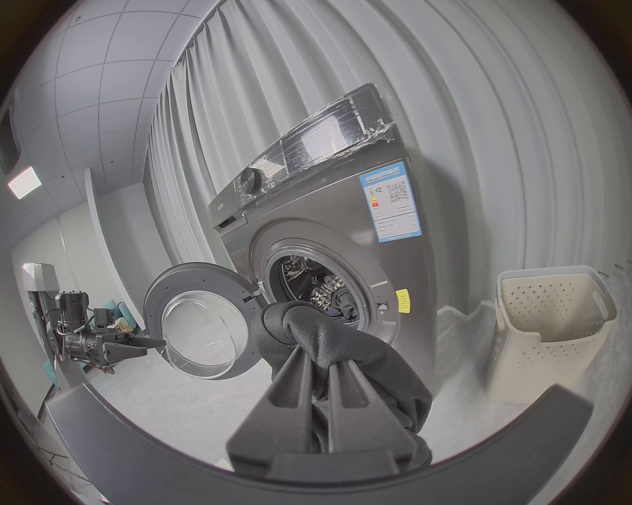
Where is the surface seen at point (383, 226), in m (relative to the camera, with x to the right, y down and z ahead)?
(0.106, -0.040, 0.257)

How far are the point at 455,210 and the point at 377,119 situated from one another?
0.582 m

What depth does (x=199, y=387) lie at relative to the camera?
759mm

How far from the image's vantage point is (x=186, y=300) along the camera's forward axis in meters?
0.445

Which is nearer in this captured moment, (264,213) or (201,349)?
(264,213)

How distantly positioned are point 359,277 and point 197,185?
163.2 centimetres

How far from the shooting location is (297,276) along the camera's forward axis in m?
0.806

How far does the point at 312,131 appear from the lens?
247 millimetres

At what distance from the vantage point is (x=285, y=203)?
33.8 centimetres

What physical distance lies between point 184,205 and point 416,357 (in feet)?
6.611

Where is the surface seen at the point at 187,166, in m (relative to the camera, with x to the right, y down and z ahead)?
(-1.165, -0.774, 1.222)

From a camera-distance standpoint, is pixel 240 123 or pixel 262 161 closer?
pixel 262 161

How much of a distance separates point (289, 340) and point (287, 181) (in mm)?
288

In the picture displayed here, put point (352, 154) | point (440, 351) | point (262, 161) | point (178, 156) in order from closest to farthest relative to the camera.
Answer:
point (352, 154), point (262, 161), point (440, 351), point (178, 156)

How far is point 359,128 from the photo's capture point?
0.204 metres

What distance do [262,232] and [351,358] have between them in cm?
40.6

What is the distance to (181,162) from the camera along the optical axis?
3.933ft

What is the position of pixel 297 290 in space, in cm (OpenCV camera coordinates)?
(-7.8, 15.9, 70.2)

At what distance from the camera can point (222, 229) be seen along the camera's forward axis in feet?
1.728

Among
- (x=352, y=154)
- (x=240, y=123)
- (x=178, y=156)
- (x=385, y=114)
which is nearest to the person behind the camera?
(x=385, y=114)

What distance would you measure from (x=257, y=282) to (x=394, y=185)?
0.501 meters

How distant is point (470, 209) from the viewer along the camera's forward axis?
495mm

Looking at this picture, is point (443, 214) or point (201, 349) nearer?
point (201, 349)
